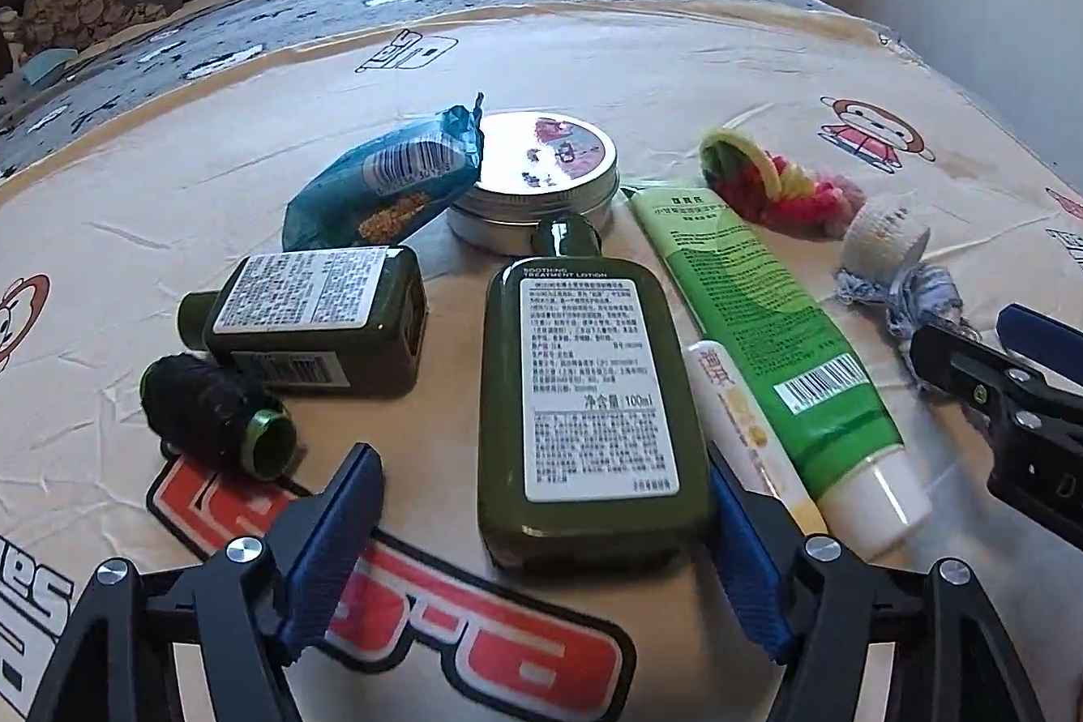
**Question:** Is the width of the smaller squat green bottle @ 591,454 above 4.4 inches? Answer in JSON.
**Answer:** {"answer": false}

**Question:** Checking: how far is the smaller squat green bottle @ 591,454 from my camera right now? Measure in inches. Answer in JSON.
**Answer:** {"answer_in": 3.7}

